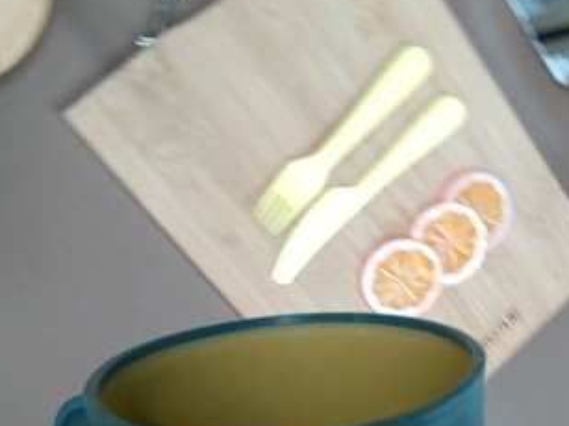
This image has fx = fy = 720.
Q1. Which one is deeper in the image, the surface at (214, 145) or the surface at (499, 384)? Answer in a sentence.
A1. I'd go with the surface at (499, 384).

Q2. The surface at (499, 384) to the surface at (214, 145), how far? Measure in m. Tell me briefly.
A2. 0.289 meters

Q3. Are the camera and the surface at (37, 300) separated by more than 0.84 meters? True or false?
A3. false

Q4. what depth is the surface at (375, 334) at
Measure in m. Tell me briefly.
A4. 0.164 meters from the camera.

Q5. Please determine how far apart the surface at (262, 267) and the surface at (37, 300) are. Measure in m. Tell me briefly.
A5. Around 0.139 meters, point to point.

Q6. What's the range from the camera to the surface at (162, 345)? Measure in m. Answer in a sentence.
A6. The surface at (162, 345) sits about 0.161 meters away.

